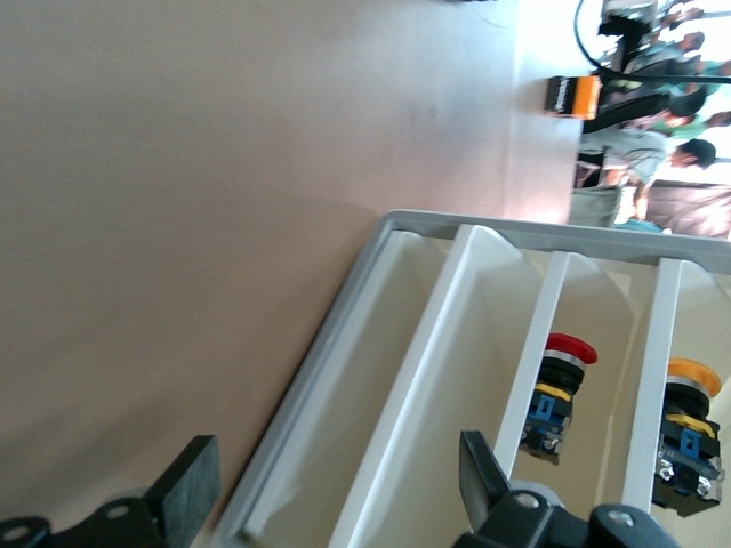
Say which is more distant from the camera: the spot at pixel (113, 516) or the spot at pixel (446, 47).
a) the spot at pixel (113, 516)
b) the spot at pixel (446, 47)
b
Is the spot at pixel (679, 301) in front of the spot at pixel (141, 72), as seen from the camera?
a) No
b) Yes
a
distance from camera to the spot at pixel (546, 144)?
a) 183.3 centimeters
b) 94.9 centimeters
b
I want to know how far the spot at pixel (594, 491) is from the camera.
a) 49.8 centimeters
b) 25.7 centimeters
b
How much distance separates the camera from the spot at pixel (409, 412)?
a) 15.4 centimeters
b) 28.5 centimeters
b
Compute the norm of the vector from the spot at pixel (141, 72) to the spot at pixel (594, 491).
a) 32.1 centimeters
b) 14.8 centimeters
a
